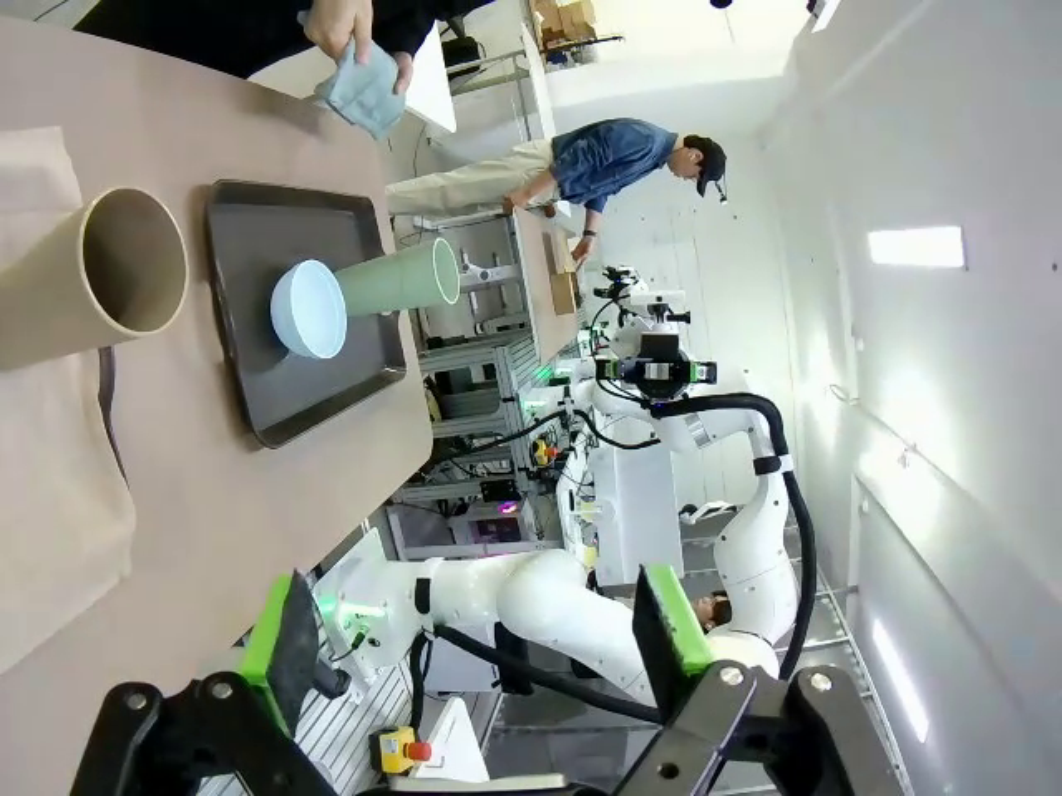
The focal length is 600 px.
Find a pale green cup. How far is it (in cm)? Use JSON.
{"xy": [415, 277], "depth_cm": 72.7}
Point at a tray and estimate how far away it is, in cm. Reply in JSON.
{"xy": [263, 228], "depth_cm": 64.1}
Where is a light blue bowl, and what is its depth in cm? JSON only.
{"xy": [307, 307], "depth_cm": 62.7}
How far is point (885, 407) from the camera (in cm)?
316.5
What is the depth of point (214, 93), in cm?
55.5
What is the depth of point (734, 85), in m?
4.065
